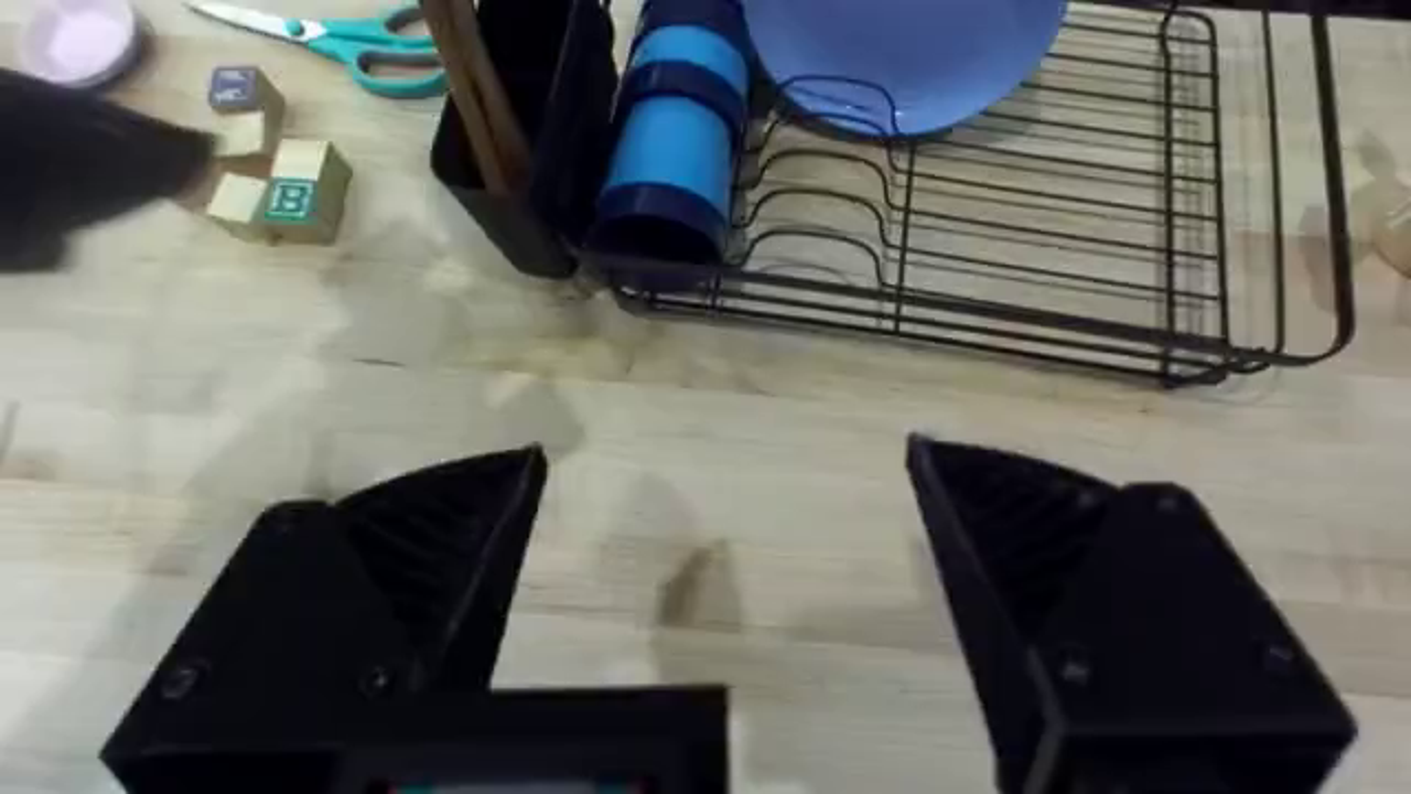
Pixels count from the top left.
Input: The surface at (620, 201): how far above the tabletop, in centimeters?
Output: 8.8
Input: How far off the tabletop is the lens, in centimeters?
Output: 45.9
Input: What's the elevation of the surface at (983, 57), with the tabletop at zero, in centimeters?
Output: 6.3
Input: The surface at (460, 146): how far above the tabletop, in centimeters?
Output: 11.6
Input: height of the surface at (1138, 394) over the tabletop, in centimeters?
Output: 0.0
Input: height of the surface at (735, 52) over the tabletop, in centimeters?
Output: 8.2
